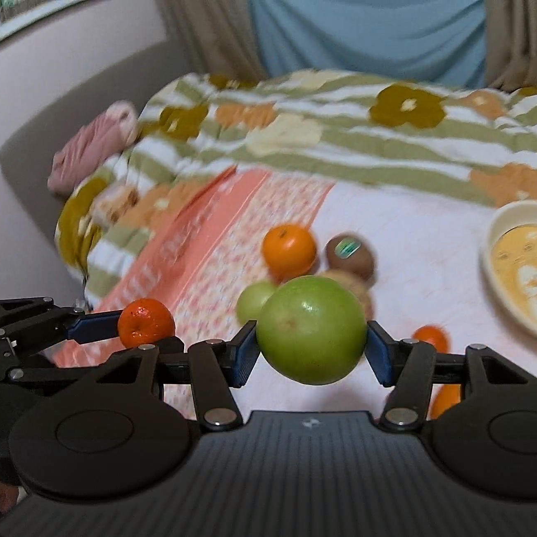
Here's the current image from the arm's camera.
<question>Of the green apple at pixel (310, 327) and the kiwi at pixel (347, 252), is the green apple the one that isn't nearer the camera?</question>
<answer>no</answer>
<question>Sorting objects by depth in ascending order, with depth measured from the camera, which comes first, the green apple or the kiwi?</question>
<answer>the green apple</answer>
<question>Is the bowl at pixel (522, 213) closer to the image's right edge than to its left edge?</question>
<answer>yes</answer>
